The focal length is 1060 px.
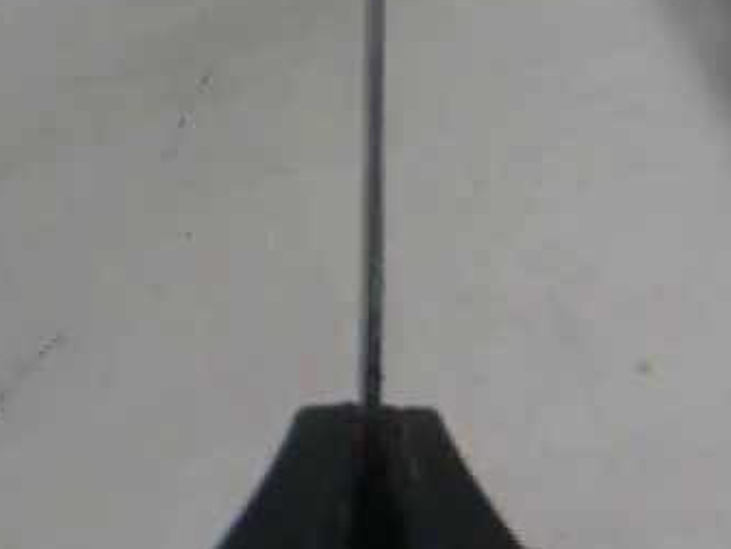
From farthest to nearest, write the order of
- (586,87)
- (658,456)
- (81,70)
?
(81,70) → (586,87) → (658,456)

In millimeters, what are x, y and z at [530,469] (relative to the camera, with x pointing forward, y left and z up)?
(218, -33, -39)

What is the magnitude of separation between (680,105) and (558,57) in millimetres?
29

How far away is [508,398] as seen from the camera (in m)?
0.222

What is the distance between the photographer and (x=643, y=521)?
21.2 cm

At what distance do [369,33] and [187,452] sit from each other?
0.337 ft

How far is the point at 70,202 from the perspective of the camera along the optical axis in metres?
0.247

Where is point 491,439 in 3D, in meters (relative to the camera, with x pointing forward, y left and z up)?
(0.220, -0.026, -0.033)

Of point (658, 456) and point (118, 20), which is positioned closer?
point (658, 456)

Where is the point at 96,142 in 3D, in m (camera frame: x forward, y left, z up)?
(0.250, 0.063, 0.031)

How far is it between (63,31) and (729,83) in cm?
15.7

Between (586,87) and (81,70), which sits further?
(81,70)

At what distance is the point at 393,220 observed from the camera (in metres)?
0.235

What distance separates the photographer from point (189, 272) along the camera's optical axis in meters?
0.239

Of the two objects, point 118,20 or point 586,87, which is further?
point 118,20

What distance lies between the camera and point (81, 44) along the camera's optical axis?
0.257 m

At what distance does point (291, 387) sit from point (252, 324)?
16mm

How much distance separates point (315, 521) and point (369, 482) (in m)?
0.012

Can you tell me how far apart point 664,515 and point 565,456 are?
21 millimetres

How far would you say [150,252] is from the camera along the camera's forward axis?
0.791ft

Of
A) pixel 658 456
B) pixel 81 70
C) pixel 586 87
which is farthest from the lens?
pixel 81 70

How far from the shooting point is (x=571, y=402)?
22.0 centimetres

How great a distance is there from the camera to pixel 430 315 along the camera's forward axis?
0.228 m
